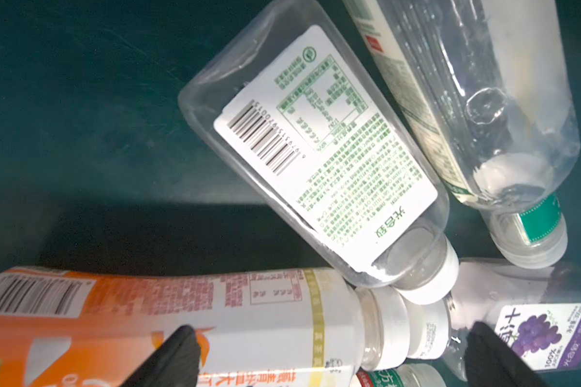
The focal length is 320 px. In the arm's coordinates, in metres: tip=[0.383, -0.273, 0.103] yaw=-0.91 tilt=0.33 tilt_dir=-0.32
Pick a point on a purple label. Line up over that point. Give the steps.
Purple label: at (573, 353)
Where the gripper would land: (296, 239)
Gap right in the picture ≈ 0.194 m
Gap up in the picture ≈ -0.115 m
Picture right, in the arm's axes = (cos(yaw), sin(yaw)) = (cos(-0.91), sin(-0.91)) = (0.614, -0.790)
Picture up, in the arm's axes = (-sin(yaw), cos(yaw)) = (0.790, 0.614)
Move = gap right * picture right + gap up * picture up = 0.194 * (0.614, -0.790) + (-0.115) * (0.790, 0.614) = (0.028, -0.224) m
New position = tip + move = (0.383, -0.273) + (0.028, -0.224) = (0.411, -0.497) m
Length of the move = sqrt(0.028^2 + (-0.224)^2) = 0.226 m
Lined up to begin with (within 0.02 m)? 0.226 >= 0.02, so no
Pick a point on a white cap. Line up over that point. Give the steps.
White cap: at (428, 293)
Where the gripper would land: (296, 239)
Gap right in the picture ≈ 0.071 m
Gap up in the picture ≈ -0.042 m
Picture right, in the arm's axes = (cos(yaw), sin(yaw)) = (cos(-0.91), sin(-0.91)) = (0.614, -0.790)
Picture up, in the arm's axes = (-sin(yaw), cos(yaw)) = (0.790, 0.614)
Move = gap right * picture right + gap up * picture up = 0.071 * (0.614, -0.790) + (-0.042) * (0.790, 0.614) = (0.010, -0.082) m
New position = tip + move = (0.383, -0.273) + (0.010, -0.082) = (0.393, -0.355) m
Length of the move = sqrt(0.010^2 + (-0.082)^2) = 0.083 m
Lined up to begin with (within 0.02 m)? 0.083 >= 0.02, so no
